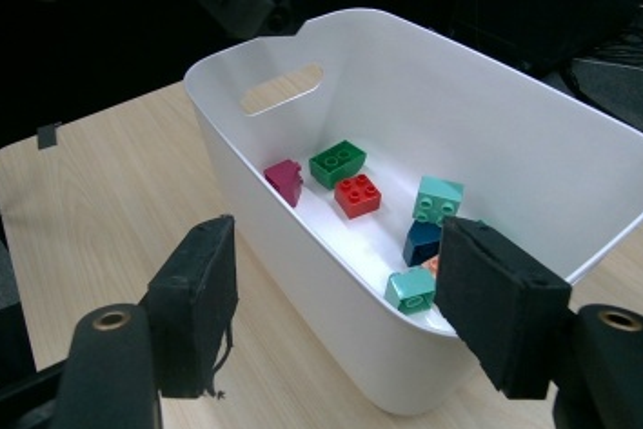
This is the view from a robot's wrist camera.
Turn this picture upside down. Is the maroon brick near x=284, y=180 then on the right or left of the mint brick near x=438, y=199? right
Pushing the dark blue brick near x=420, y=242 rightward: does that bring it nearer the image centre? no
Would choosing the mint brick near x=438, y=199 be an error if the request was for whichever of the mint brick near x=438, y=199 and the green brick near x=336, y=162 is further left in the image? yes
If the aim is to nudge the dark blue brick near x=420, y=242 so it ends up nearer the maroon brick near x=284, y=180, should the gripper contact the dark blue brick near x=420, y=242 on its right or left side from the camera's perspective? right
